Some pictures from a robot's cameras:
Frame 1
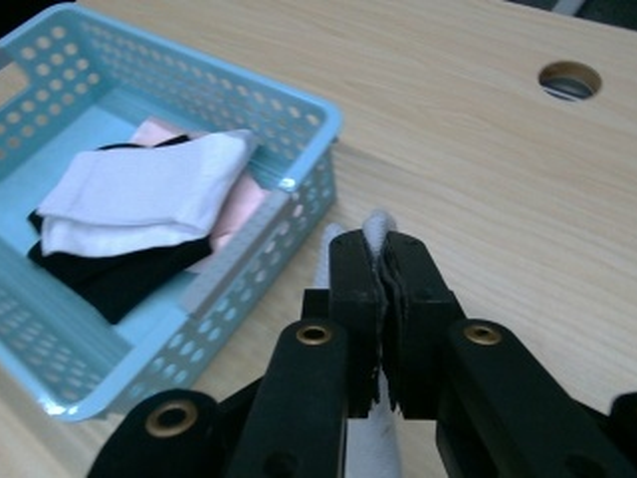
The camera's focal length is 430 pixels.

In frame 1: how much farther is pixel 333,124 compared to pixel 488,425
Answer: 0.194 m
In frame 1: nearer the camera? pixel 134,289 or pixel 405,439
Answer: pixel 405,439
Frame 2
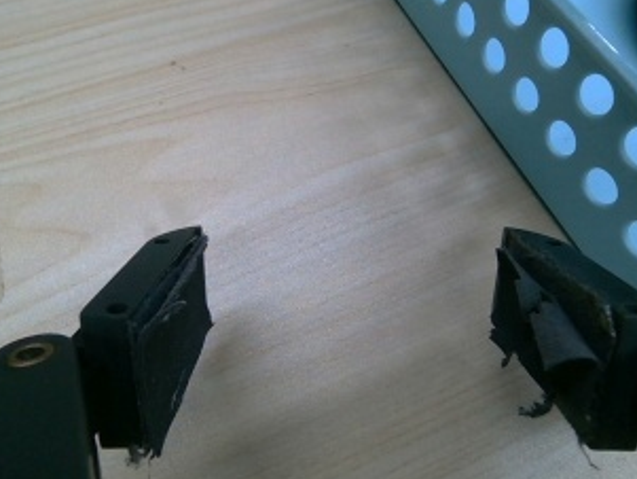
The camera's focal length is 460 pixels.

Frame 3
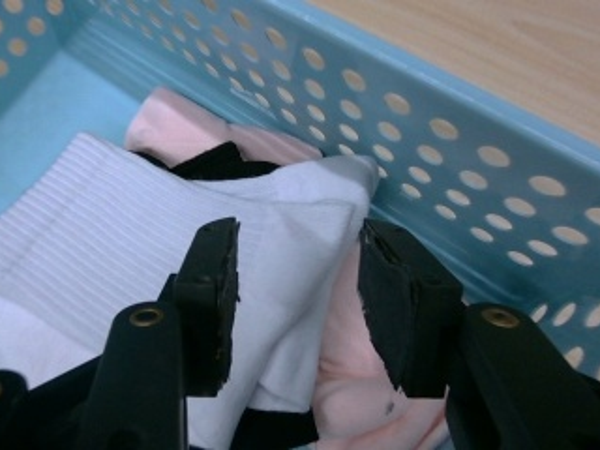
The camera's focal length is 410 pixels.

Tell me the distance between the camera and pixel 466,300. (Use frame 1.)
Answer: 0.272 m
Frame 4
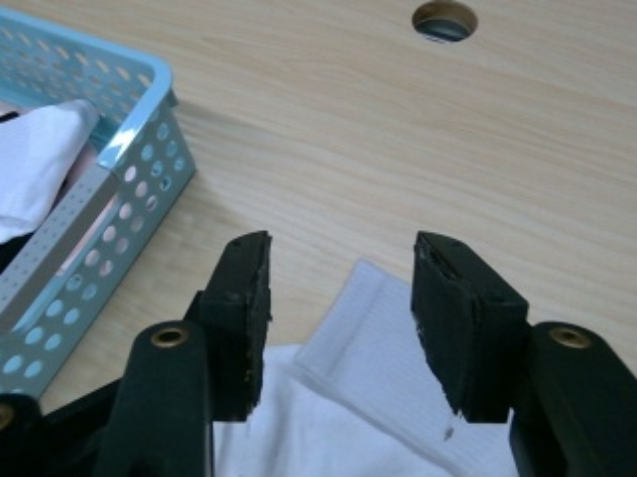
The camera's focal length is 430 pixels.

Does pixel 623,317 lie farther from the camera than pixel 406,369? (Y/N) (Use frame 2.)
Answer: N
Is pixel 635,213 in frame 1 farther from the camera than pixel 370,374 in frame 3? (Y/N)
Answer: Y
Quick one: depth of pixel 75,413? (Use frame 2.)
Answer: 0.052 m
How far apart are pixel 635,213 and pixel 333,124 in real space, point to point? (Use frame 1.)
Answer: 0.215 m
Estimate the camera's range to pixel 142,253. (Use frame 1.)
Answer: 0.306 m
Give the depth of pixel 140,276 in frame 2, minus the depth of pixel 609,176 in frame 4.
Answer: -0.195 m
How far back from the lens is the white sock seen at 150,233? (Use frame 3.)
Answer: 0.153 m
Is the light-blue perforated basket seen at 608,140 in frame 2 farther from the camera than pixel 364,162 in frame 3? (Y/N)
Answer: N
